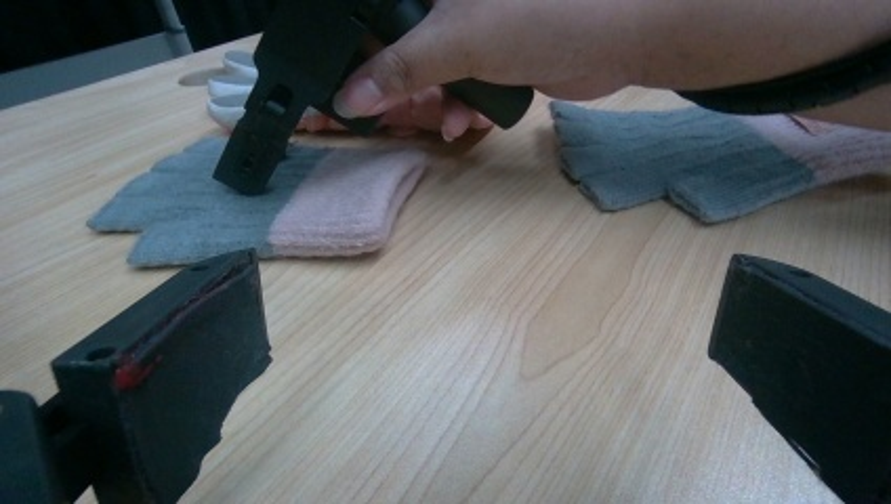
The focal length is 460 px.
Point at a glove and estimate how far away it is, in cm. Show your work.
Location: (261, 206)
Edge pixels: (103, 207), (413, 188)
Size in the image = sqrt((413 - 103)^2 + (207 - 188)^2) = 311 px
Physical size: about 15.9 cm
Depth = focal length * physical size / size in the image = 460 * 15.9 / 311 = 23.5 cm
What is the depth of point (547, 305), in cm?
17.3
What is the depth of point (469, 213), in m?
0.223
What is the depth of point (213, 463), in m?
0.133
